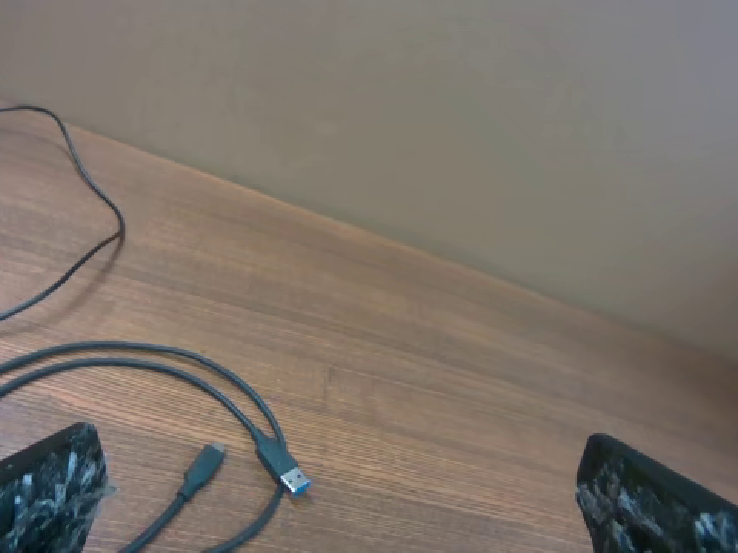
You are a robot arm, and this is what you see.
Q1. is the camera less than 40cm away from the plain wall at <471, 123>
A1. no

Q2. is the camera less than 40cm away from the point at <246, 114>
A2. no

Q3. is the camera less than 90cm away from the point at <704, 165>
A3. yes

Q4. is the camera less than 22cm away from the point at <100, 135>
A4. no

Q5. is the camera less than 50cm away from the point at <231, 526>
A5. yes

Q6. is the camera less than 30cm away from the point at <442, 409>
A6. no

